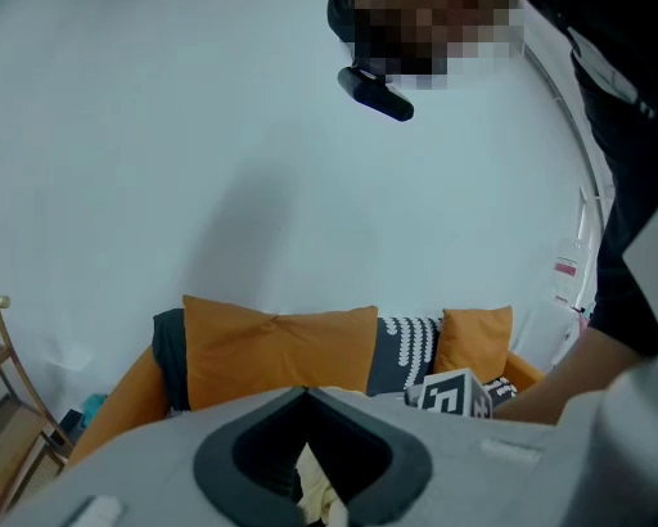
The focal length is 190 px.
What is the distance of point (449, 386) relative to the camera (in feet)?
0.560

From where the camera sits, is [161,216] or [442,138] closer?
[161,216]

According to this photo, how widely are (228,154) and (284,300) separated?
45.7 cm

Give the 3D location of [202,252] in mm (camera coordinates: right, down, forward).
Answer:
(-358, -40, 486)

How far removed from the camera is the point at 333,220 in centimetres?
58.2

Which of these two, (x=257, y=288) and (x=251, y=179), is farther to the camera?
(x=257, y=288)

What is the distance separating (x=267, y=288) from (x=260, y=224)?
0.193 meters

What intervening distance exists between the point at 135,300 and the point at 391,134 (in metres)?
0.987

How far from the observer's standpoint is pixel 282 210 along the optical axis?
53.3 cm

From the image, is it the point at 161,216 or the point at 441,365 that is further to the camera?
the point at 441,365

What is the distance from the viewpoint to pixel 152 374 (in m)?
0.346

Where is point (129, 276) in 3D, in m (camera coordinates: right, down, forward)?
(-0.615, 0.022, 0.418)

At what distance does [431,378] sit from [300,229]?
47.7 cm

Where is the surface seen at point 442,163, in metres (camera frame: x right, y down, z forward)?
(0.427, -0.376, 0.659)

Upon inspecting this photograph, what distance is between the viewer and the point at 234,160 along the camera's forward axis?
0.467 metres

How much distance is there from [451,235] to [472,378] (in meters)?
0.700

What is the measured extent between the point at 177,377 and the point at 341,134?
85.3 centimetres

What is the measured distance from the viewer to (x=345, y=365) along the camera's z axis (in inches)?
18.13

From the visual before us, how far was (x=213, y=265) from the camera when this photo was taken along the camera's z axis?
503 millimetres

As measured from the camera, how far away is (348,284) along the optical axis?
0.636 metres

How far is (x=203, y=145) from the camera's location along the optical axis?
0.432 meters
